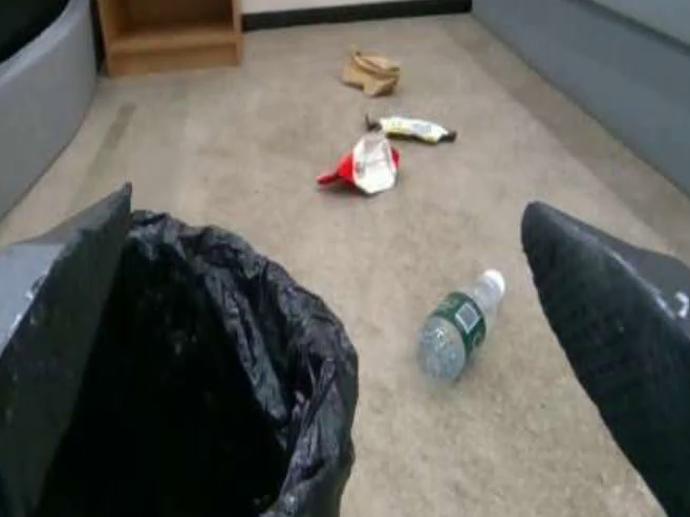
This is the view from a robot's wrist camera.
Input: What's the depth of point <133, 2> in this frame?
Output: Close to 62.1 inches.
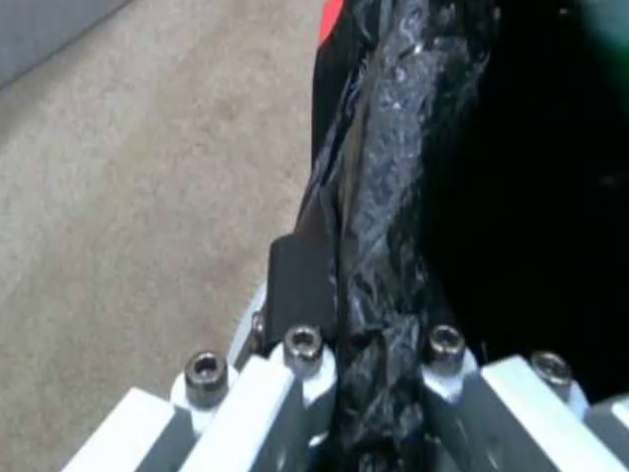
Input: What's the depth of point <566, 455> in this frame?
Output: Close to 2.8 inches.
